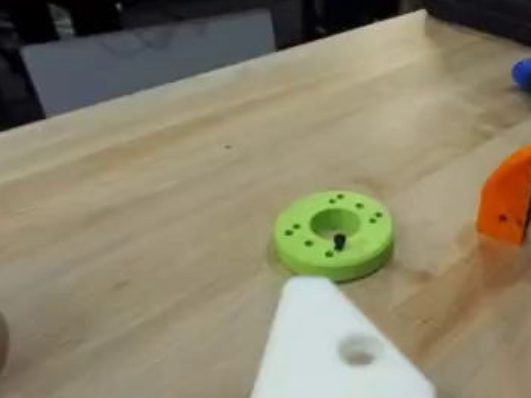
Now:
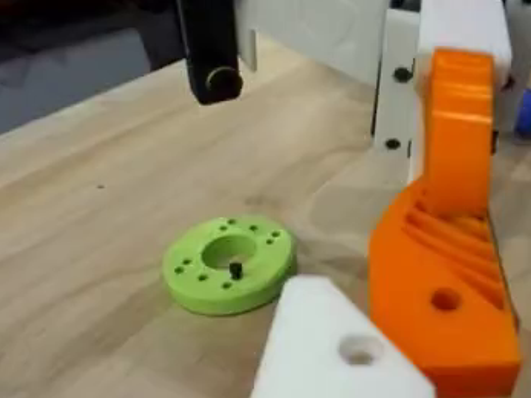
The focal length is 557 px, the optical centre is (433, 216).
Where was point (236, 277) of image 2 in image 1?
[338, 248]
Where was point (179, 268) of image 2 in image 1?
[289, 231]
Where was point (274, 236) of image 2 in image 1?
[377, 216]
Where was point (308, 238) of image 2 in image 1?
[408, 222]
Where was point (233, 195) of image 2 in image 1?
[344, 172]
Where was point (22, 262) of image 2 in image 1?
[156, 202]
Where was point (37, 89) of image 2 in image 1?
[175, 54]
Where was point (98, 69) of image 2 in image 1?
[230, 42]
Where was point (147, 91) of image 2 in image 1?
[278, 66]
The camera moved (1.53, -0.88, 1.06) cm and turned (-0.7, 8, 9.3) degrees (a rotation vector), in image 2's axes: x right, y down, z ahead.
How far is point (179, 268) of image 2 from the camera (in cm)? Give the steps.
Match in image 1: (289, 231)
Lens distortion: small
Corrected for the turn = (289, 231) rotated by (0.7, -8, -9.3) degrees = (207, 255)
Disparity in x = 207 - 179 = 28 px
Pixels from centre = 207 - 433 = -226 px
Depth = (focal length * move right - pixels from centre * move ahead) / disparity = (557 * 1.53 - (-226) * 1.06) / 28 = (852.21 - (-239.56)) / 28 = 1091.77 / 28 = 39.0 cm
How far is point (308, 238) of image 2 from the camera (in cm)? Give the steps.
Match in image 1: (408, 222)
Lens distortion: small
Corrected for the turn = (408, 222) rotated by (0.7, -8, -9.3) degrees = (330, 226)
Disparity in x = 330 - 308 = 22 px
Pixels from centre = 330 - 433 = -103 px
Depth = (focal length * move right - pixels from centre * move ahead) / disparity = (557 * 1.53 - (-103) * 1.06) / 22 = (852.21 - (-109.18)) / 22 = 961.39 / 22 = 43.7 cm
